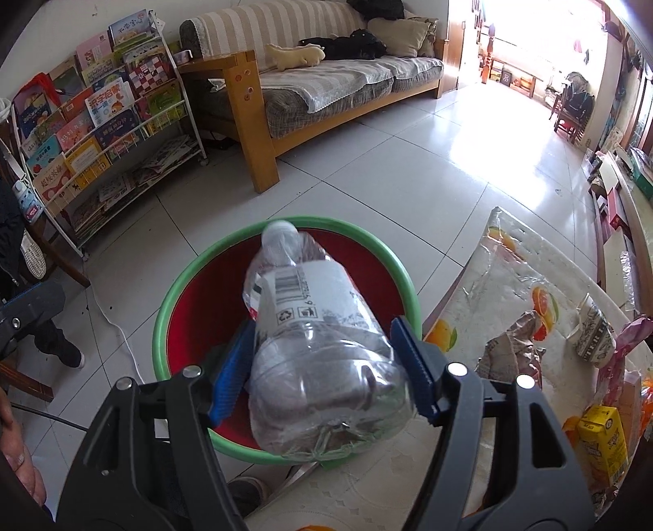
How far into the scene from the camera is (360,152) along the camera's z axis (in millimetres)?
1168

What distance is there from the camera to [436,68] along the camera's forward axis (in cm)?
137.6

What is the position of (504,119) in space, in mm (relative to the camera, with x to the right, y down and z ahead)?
(1668, -1266, 1623)

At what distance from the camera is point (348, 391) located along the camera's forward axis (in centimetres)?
7.2

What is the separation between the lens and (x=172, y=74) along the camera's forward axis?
0.805m

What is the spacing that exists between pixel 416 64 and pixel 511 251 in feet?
5.428

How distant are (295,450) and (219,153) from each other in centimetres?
148.5

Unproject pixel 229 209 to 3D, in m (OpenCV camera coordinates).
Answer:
(-0.391, -0.193, 0.976)

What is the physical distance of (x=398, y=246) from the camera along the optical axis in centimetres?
82.8

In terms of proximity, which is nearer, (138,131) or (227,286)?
(227,286)

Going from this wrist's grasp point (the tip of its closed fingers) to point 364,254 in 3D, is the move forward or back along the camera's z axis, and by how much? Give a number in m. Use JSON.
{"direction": "forward", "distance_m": 0.117}

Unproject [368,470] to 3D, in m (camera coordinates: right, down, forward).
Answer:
(0.036, 0.176, 0.148)

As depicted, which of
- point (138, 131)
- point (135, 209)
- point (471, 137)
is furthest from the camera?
point (471, 137)

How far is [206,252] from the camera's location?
25.2cm

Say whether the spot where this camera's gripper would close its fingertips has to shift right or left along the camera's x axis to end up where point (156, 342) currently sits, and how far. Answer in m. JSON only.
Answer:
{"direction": "left", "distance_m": 0.153}

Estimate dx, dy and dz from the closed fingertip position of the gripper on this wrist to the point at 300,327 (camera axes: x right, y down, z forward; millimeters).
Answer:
(-10, -10, -38)

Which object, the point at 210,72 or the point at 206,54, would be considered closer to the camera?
the point at 210,72

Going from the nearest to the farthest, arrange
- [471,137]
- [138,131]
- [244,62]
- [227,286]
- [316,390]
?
1. [316,390]
2. [227,286]
3. [244,62]
4. [138,131]
5. [471,137]

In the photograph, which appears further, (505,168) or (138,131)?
(505,168)

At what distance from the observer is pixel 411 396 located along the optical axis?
0.081 metres

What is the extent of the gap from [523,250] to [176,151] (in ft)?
4.820

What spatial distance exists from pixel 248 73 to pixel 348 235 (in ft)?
2.458

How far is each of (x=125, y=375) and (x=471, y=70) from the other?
3945 millimetres

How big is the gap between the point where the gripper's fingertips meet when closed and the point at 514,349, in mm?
158

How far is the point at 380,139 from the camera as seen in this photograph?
125.1 centimetres

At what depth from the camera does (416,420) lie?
17.1 centimetres
